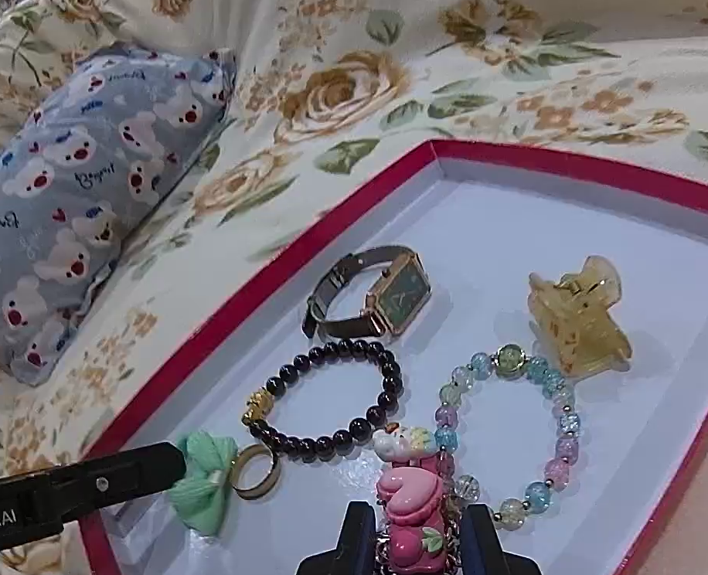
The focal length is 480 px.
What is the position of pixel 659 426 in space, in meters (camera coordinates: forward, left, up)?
(0.125, -0.098, -0.040)

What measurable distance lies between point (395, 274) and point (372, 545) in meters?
0.13

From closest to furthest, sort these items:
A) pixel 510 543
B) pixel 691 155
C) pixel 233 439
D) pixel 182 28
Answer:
pixel 510 543 → pixel 233 439 → pixel 691 155 → pixel 182 28

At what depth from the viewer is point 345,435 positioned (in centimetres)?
17.3

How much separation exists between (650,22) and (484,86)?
7.08 inches

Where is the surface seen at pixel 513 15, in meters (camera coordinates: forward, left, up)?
(0.405, -0.145, 0.284)

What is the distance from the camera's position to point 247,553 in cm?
15.5

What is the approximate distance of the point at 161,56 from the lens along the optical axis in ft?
2.27

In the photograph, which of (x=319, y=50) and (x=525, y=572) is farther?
(x=319, y=50)

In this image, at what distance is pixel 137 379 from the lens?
1.078ft

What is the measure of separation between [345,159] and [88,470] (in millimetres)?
355

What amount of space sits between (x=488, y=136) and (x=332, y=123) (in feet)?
0.72

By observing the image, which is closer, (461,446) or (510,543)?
(510,543)

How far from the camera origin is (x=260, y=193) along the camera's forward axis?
18.97 inches

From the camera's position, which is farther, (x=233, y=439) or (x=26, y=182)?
(x=26, y=182)

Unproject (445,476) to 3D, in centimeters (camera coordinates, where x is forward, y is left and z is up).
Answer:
(14.1, -2.9, -6.0)

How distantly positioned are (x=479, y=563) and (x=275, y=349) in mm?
170

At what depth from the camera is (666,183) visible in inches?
7.13

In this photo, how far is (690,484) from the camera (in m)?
0.10

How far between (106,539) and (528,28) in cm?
52.7

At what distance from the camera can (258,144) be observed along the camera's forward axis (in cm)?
59.1

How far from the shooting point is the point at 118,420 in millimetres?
215

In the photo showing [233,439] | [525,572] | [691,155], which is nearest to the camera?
[525,572]
